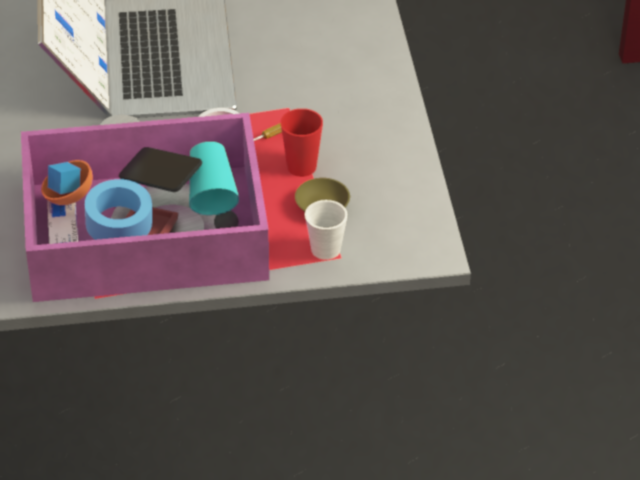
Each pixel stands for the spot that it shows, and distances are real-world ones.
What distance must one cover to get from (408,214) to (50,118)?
70.1 cm

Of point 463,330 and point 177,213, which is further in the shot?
point 463,330

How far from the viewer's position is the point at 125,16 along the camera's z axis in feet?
12.952

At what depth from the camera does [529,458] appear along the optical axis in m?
4.380

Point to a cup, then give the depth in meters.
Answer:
[326, 228], 3.422 meters

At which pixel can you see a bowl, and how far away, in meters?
(321, 192), 3.599 meters

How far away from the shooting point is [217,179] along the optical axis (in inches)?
134.60

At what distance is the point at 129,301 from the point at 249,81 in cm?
60.8

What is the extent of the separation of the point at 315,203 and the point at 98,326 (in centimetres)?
131.7

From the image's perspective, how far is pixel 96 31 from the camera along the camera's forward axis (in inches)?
152.00

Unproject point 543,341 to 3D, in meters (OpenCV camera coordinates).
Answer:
(0.509, 0.231, 4.628)

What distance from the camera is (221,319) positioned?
15.332 feet

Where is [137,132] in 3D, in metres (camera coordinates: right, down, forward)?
(-0.320, -0.188, 3.561)

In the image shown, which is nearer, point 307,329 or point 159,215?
point 159,215

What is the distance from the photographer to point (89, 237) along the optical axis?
138.53 inches

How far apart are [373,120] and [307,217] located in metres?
0.369

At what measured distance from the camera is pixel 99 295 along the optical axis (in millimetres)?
3420

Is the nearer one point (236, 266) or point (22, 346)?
point (236, 266)

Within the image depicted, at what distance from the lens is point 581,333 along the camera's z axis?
464.6cm
